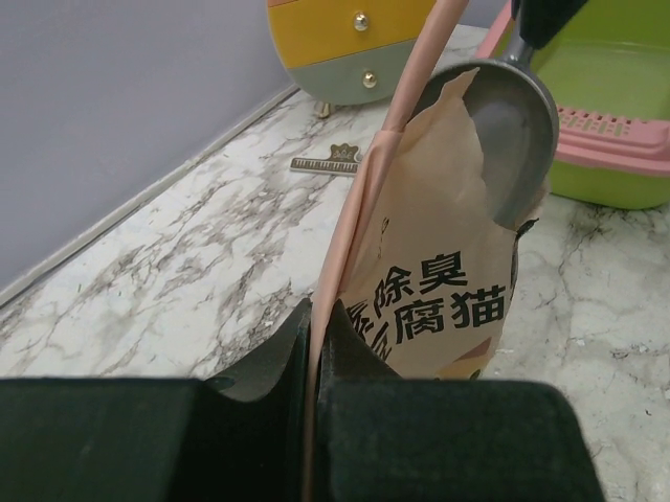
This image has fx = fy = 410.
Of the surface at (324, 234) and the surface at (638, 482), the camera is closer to the surface at (638, 482).
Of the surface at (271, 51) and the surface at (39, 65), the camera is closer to the surface at (39, 65).
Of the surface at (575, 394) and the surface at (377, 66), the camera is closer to the surface at (575, 394).
